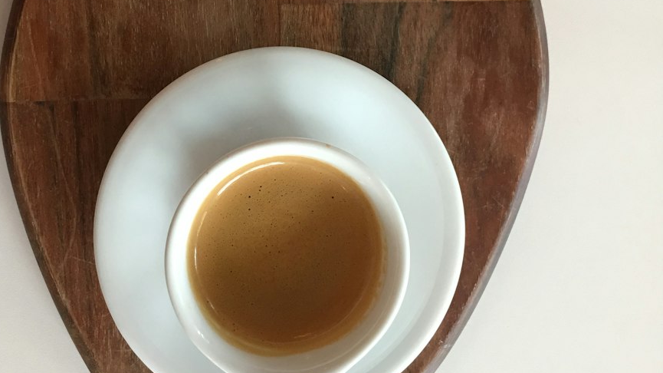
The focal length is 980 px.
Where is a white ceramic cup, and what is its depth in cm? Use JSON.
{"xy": [294, 372], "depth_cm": 26.8}
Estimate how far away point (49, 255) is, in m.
0.296
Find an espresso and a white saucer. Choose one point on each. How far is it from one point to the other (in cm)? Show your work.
Espresso: at (285, 255), depth ≈ 28.6 cm
White saucer: at (241, 121), depth ≈ 27.9 cm
Offset in the image plane ≈ 4.1 cm
Depth offset = 28.6 - 27.9 = 0.7 cm
Total distance = sqrt(offset in the image plane^2 + depth offset^2) = sqrt(4.1^2 + 0.7^2) = 4.2 cm
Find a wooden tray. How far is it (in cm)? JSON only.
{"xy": [214, 3], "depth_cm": 29.4}
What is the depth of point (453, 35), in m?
0.295
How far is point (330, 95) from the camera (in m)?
0.280
